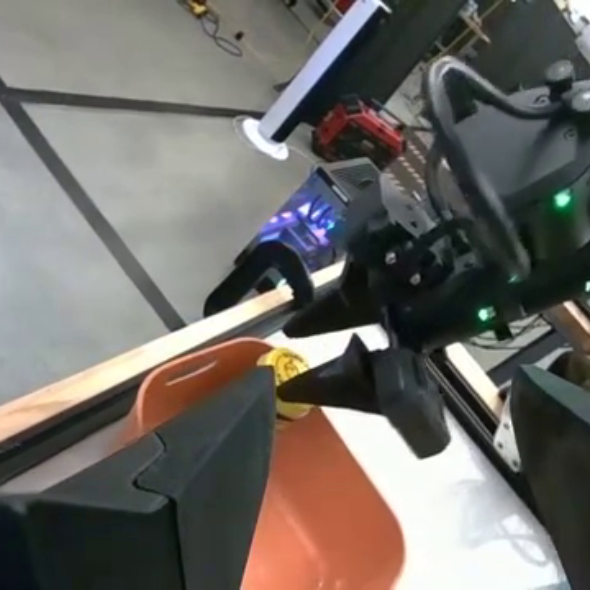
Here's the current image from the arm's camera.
Q1. What lateral offset separates the orange bin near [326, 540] from the gripper's fingertips?
A1. 1.2 inches to the left

Q2. What's the vertical misalignment between the gripper heading and the orange bin, seen in the wrist cam?
A2. 10.4 inches down

